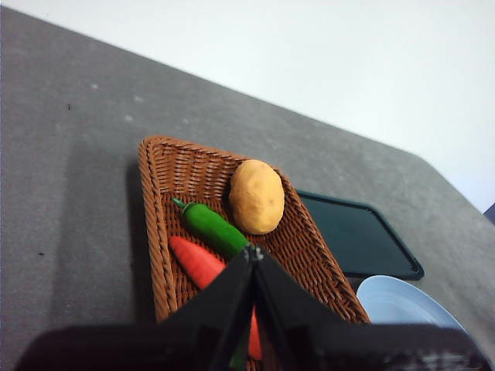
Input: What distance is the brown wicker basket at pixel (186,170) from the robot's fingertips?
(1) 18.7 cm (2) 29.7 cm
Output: (2)
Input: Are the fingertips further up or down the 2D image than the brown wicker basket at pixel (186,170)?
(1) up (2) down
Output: (2)
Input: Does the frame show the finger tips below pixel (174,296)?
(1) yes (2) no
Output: (2)
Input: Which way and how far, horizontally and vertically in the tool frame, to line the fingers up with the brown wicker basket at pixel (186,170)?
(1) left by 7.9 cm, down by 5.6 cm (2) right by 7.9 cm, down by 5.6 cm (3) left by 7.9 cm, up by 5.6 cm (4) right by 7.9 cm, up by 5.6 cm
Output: (1)
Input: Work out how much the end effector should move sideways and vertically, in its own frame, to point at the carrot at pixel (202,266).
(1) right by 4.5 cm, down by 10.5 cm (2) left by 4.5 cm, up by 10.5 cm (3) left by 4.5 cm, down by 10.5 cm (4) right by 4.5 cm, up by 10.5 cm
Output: (3)
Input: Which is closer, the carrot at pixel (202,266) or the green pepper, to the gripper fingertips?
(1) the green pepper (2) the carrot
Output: (2)
